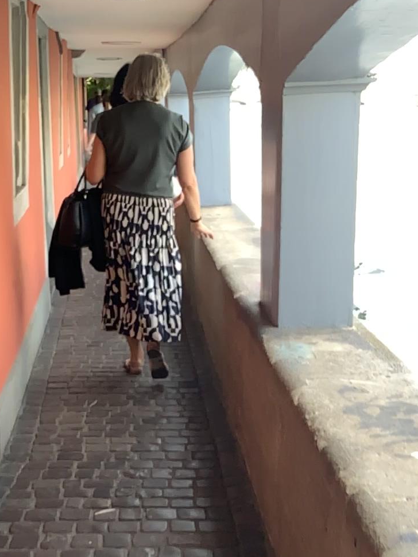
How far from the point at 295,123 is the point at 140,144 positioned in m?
1.45

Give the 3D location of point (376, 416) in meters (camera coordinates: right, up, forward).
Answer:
(0.44, -0.36, 2.41)

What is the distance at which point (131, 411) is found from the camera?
421cm

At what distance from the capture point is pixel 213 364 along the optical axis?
15.2ft

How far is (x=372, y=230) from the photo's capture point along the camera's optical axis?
3.25 m

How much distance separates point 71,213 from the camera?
480 cm

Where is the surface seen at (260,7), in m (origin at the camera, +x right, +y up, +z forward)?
(0.18, 0.95, 3.34)

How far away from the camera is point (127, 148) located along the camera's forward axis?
457 centimetres

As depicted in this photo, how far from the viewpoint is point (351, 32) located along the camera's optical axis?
2608mm

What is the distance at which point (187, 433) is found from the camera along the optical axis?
3952mm

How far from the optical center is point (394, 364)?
289 cm

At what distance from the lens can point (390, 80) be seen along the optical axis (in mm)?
3046

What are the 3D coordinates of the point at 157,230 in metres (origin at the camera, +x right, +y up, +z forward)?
(-0.26, 0.24, 4.62)
